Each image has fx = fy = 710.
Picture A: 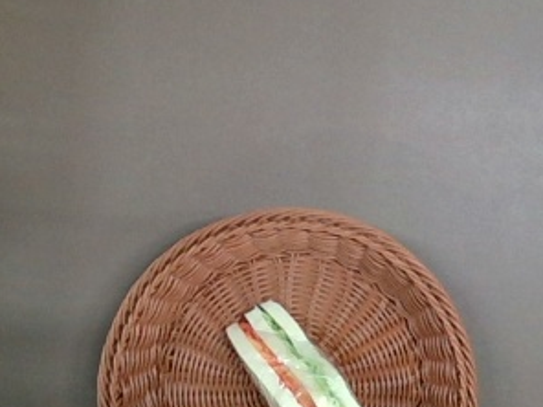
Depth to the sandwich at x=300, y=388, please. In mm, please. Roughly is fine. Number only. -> 499
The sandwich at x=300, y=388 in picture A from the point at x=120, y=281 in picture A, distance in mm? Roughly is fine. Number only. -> 190
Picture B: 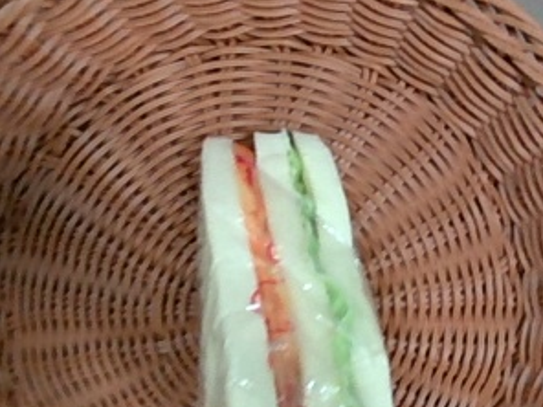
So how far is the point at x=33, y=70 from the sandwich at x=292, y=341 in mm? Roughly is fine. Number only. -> 143
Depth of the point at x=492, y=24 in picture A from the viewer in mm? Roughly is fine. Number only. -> 591
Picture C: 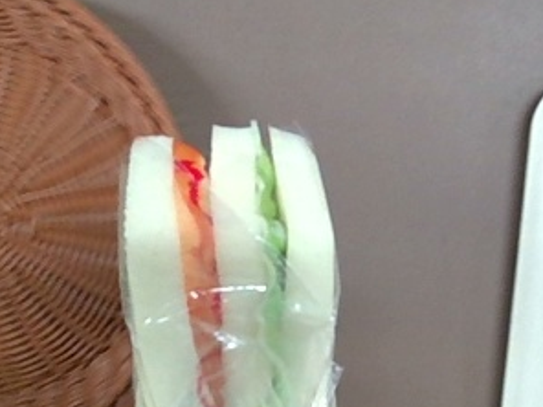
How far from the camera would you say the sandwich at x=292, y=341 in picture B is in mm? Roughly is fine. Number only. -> 204
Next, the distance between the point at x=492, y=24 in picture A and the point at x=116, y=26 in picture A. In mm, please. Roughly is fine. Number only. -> 312
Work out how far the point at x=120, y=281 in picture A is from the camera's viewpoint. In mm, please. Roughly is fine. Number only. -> 603
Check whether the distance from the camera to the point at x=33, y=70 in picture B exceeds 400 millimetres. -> No.
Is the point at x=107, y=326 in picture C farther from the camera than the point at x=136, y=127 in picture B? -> Yes.
